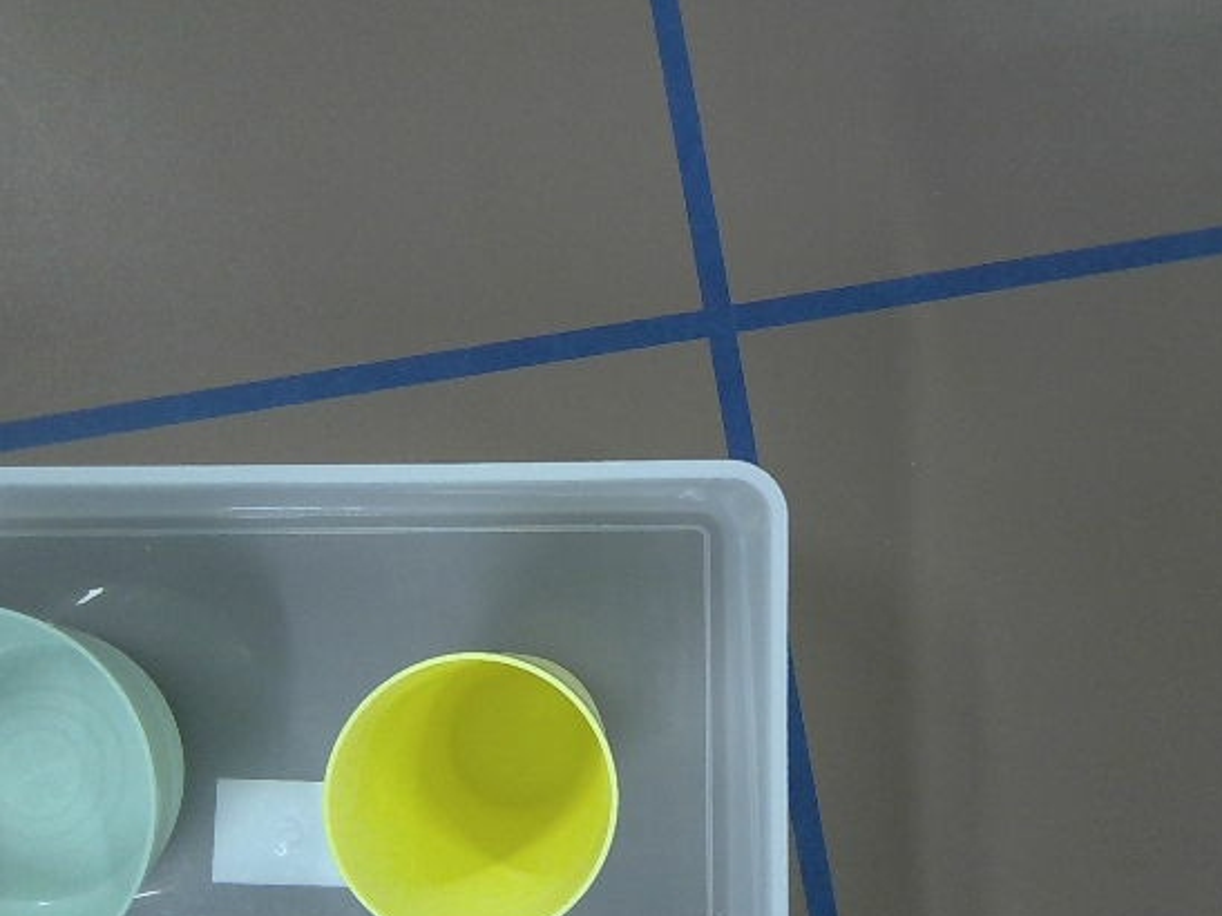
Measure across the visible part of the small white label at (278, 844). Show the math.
Actual size ≈ 3.4 cm
Edge pixels: (277, 882), (280, 779)
Apparent size = √((280 − 277)² + (882 − 779)²) = 103 px
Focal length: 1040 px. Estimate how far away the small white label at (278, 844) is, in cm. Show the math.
Distance from the camera = focal length × actual size ÷ apparent size = 1040 × 3.4 ÷ 103 = 34.3 cm
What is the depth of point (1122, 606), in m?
0.37
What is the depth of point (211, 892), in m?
0.35
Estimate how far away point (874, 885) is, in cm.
35.7
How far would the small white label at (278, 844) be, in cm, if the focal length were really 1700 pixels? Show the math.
Distance from the camera = focal length × actual size ÷ apparent size = 1700 × 3.4 ÷ 103 = 56.1 cm
